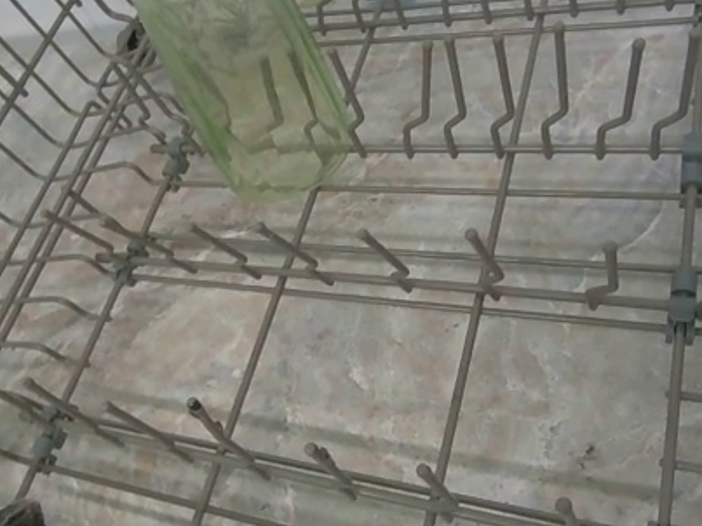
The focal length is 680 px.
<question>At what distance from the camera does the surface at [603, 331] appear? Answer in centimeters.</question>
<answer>32.9 cm.</answer>
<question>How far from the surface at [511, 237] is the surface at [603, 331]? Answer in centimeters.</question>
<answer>7.4 cm.</answer>
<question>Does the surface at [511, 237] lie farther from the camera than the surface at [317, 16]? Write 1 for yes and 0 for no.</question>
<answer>0</answer>
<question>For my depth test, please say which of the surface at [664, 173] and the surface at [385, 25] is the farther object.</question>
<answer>The surface at [385, 25].</answer>
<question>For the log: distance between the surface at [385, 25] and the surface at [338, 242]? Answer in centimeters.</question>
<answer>17.9 cm.</answer>
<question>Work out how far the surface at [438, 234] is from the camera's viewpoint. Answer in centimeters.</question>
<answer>39.2 cm.</answer>
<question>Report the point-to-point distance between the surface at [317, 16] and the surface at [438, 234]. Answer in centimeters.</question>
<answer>23.5 cm.</answer>
